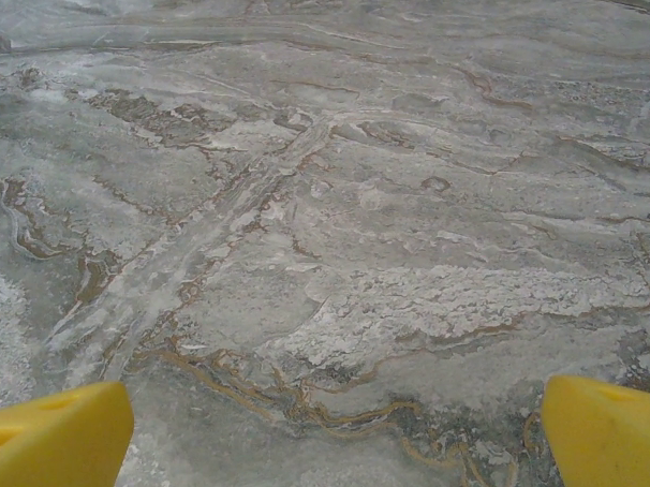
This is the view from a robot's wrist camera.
I want to know how far the point at x=71, y=134 is from the camera. (in cm)
28.1 cm
does the camera sit more than 17 cm from the point at x=111, y=433
Answer yes or no.
no
Compute the norm of the vector from the point at x=71, y=134 to the point at x=111, y=433. (in cm)
25.6 cm
Is the point at x=181, y=309 less than 8.4 cm out from the lens? Answer yes or no.
no
Would you say the point at x=310, y=3 lies more than 16 cm from where the camera is? Answer yes or no.
yes
What distance is there between the point at x=296, y=1 and the point at x=94, y=467 (cm)?
41.3 cm
